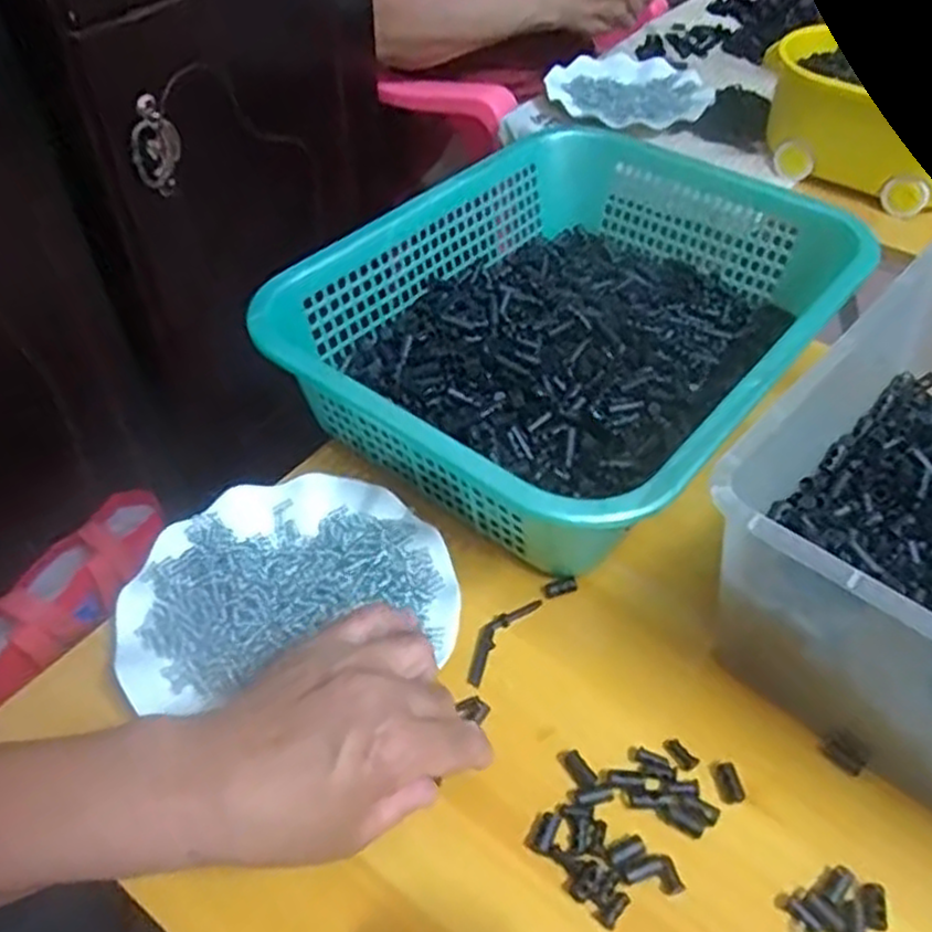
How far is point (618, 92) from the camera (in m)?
0.934
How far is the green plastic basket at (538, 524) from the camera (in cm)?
59.2
